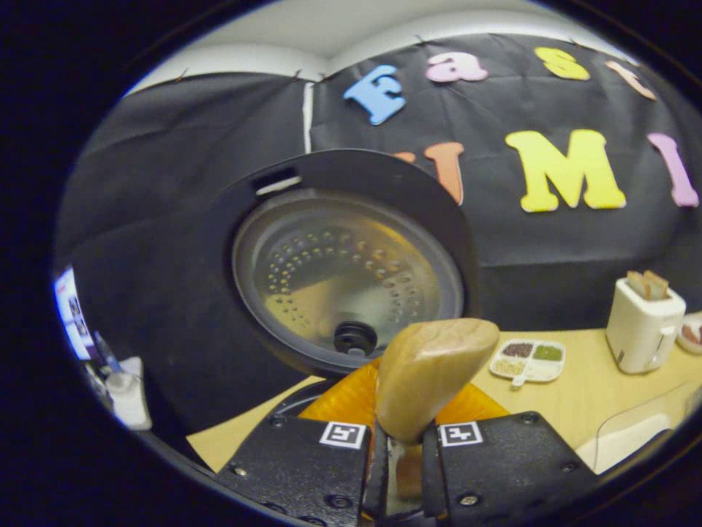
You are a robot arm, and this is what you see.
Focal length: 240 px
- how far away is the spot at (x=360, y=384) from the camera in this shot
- 110 mm
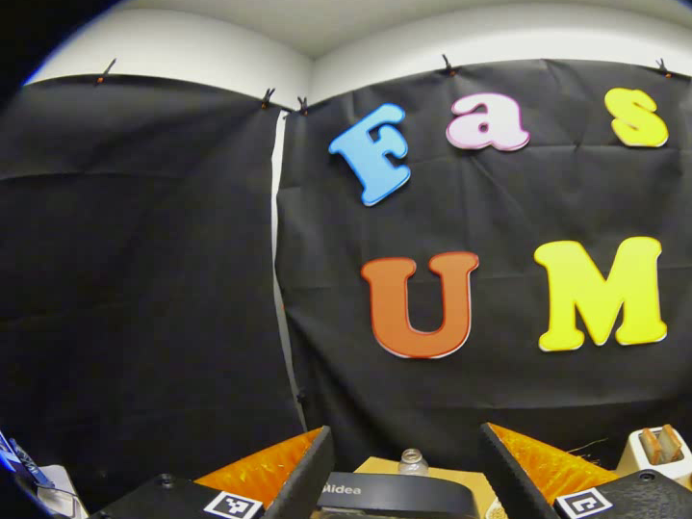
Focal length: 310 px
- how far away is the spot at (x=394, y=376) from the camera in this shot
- 689 mm
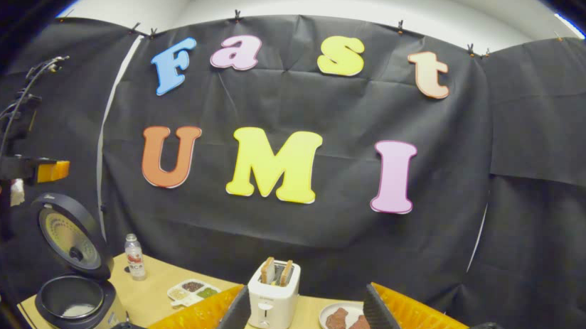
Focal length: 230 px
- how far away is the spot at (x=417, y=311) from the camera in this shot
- 83 mm
